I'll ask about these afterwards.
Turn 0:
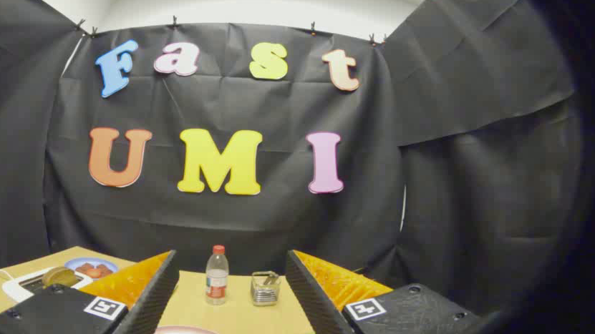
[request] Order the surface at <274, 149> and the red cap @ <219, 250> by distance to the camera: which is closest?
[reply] red cap @ <219, 250>
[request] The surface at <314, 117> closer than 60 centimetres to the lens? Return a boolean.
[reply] False
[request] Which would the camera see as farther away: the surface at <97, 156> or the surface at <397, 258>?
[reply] surface at <397, 258>
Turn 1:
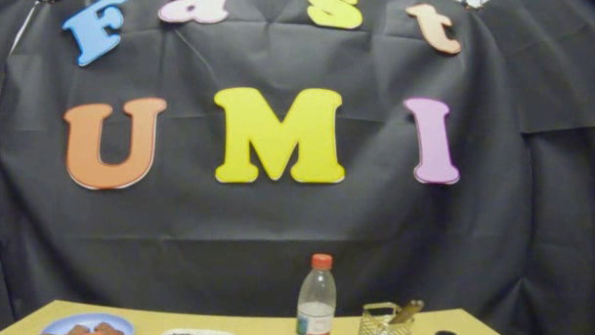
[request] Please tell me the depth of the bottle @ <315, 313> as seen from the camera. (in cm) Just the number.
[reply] 45.2
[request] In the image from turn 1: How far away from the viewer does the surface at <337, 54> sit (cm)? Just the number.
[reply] 96.5
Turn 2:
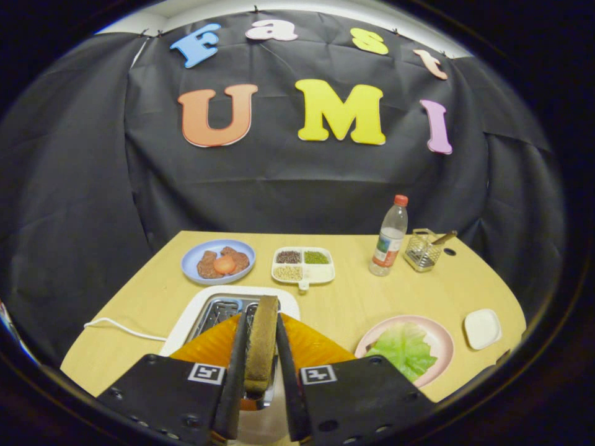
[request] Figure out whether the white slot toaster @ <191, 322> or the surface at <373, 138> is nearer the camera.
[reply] white slot toaster @ <191, 322>
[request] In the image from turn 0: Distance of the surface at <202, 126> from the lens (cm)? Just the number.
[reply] 93.4
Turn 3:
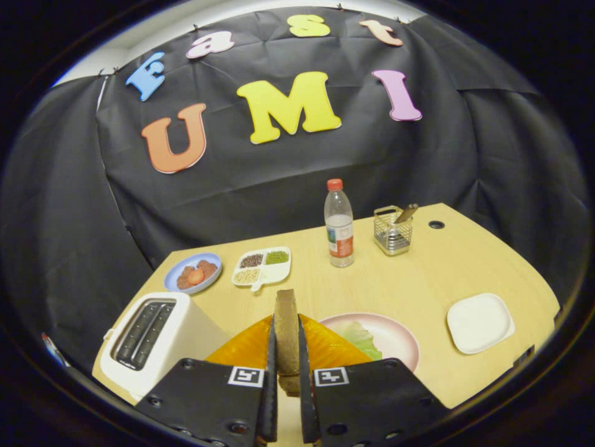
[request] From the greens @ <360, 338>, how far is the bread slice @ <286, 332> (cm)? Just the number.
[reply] 22.4
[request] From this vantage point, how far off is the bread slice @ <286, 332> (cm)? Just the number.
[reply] 10.8
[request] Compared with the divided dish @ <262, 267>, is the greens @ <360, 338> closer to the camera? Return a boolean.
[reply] True
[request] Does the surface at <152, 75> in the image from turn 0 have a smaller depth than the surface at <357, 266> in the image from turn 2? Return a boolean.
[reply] False
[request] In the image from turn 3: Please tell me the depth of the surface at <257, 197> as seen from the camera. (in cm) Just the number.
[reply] 77.7
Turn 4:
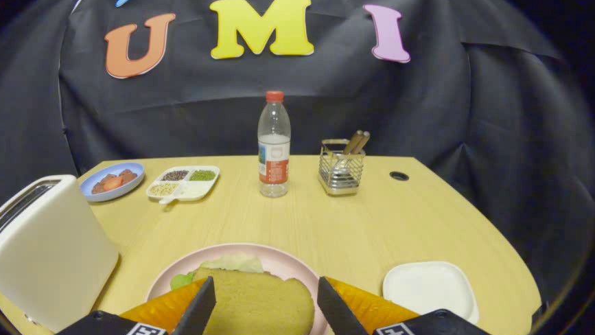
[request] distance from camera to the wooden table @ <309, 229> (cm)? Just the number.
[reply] 37.1
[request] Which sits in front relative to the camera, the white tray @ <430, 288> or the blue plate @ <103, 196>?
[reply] white tray
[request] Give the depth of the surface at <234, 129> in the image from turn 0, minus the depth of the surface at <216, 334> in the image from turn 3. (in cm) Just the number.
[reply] 72.8
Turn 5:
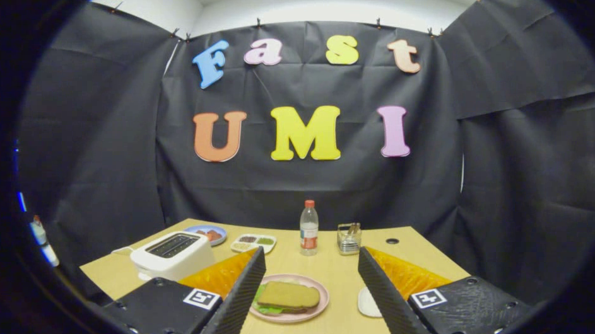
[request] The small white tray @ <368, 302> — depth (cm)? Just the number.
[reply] 36.5
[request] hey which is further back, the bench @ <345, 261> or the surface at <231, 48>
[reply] surface at <231, 48>
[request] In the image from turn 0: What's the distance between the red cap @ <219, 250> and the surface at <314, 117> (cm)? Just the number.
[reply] 78.7
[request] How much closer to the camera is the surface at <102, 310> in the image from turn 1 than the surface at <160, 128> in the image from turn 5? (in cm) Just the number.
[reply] 39.5
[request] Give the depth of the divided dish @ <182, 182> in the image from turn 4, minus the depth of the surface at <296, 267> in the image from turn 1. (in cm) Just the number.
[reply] -35.2
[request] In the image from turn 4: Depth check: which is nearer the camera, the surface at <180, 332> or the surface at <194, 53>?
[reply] surface at <180, 332>
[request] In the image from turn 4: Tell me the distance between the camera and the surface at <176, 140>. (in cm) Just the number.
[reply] 72.9
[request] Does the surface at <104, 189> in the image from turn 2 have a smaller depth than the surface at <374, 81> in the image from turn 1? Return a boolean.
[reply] True
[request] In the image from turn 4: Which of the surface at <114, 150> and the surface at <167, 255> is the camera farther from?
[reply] surface at <114, 150>
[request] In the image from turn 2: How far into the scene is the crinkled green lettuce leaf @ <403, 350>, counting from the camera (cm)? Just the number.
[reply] 23.3
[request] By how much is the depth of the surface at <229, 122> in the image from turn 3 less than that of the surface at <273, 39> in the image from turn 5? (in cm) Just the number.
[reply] 35.7
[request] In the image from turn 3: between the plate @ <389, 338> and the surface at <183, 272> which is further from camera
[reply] surface at <183, 272>
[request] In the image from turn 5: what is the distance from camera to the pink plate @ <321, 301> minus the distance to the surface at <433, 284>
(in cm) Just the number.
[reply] 30.5
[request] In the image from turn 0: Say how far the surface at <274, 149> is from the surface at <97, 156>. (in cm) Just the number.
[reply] 83.7
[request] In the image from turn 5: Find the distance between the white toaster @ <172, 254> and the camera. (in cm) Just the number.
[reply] 34.0
